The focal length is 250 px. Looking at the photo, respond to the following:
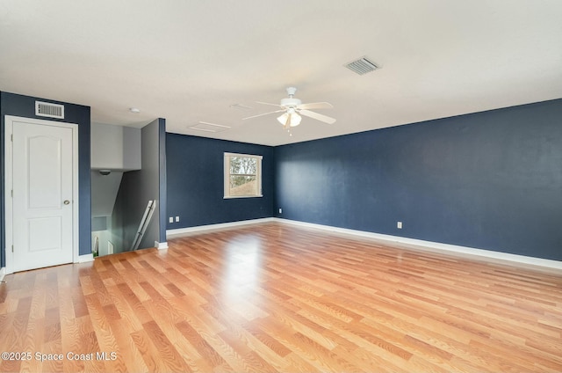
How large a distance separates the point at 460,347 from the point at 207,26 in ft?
10.4

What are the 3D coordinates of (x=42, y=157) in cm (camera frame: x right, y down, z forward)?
(-350, -42, 370)

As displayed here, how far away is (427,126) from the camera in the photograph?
5.07 metres

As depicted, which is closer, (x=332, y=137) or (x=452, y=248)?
(x=452, y=248)

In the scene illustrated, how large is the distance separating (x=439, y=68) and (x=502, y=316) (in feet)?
8.42

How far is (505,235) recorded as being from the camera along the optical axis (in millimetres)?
4191

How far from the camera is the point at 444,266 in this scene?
150 inches

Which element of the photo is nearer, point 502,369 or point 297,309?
point 502,369

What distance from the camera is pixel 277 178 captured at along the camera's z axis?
8.28 meters

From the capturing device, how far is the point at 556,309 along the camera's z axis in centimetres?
252

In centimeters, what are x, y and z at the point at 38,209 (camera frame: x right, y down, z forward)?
(-353, 34, 367)

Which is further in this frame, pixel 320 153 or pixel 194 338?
pixel 320 153

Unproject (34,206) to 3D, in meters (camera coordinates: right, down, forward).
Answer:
(-3.56, 0.29, 3.64)

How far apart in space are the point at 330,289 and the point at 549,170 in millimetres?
3900

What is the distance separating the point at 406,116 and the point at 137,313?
5067 millimetres

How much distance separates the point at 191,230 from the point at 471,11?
20.8ft

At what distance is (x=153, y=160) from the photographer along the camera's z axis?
5.05m

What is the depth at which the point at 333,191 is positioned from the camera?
6.69 meters

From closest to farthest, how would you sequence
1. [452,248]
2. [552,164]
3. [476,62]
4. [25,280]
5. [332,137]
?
1. [476,62]
2. [25,280]
3. [552,164]
4. [452,248]
5. [332,137]

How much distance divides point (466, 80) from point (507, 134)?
1.89 metres

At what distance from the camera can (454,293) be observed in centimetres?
288

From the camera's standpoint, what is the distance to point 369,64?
2.64 metres

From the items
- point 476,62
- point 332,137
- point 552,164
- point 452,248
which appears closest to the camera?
point 476,62
